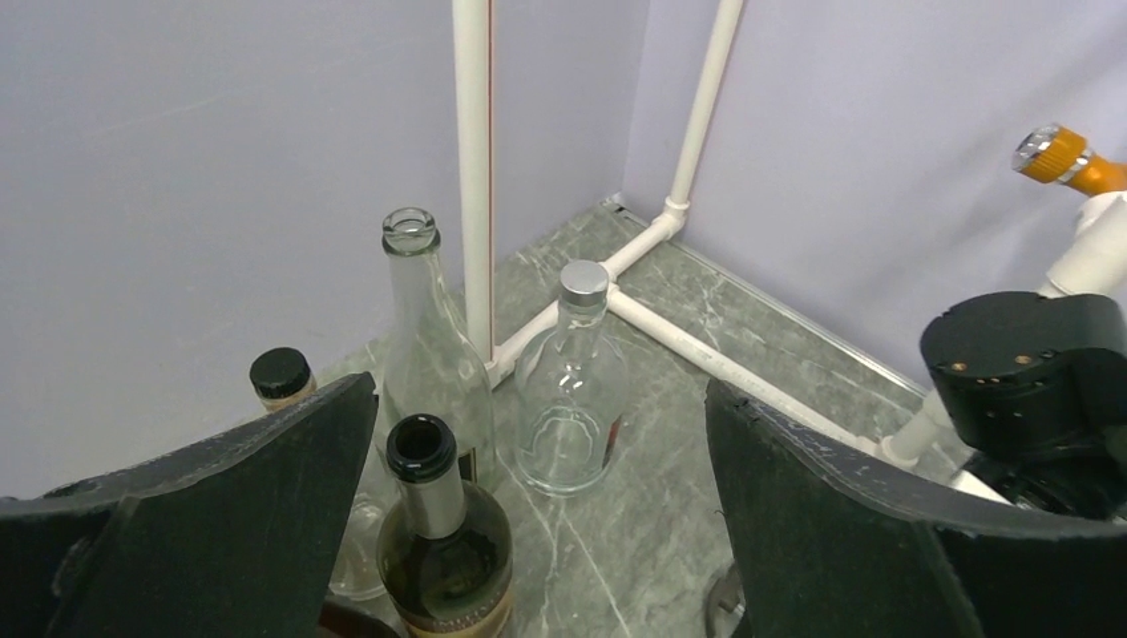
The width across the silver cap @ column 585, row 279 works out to 0.031m.
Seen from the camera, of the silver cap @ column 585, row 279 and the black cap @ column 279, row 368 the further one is the silver cap.
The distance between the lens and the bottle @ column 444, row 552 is 0.287m.
